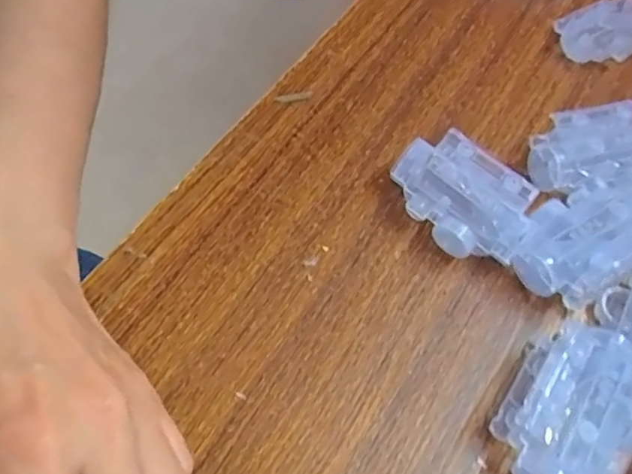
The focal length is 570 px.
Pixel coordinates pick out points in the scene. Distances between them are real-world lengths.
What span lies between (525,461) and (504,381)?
0.041 meters

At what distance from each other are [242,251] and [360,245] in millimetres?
56

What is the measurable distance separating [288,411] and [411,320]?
6.8cm

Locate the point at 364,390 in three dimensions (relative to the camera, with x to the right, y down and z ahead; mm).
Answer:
(21, 65, 244)

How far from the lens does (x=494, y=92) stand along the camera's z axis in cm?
32.9

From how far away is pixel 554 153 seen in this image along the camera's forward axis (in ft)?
0.920

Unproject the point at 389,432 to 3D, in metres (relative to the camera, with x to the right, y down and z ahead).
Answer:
(0.030, 0.080, 0.237)

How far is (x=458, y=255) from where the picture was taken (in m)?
0.267

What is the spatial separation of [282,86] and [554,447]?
0.711 ft

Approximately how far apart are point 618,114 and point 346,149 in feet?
0.454

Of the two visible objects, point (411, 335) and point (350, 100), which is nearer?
point (411, 335)

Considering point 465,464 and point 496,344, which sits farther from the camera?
point 496,344

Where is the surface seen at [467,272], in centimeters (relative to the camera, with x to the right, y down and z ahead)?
(7.2, 1.7, 27.3)

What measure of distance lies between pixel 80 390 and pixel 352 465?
11.0cm

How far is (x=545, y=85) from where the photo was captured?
330 mm

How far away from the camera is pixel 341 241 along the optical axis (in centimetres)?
27.4

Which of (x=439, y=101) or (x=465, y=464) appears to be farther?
(x=439, y=101)

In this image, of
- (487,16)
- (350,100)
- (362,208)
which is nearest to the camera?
(362,208)

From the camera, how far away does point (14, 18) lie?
0.259 m

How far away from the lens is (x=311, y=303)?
25.9 centimetres

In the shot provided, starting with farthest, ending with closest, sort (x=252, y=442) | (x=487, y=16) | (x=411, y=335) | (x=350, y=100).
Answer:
1. (x=487, y=16)
2. (x=350, y=100)
3. (x=411, y=335)
4. (x=252, y=442)

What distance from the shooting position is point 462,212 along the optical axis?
0.264 metres

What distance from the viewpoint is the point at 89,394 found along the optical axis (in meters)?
0.179
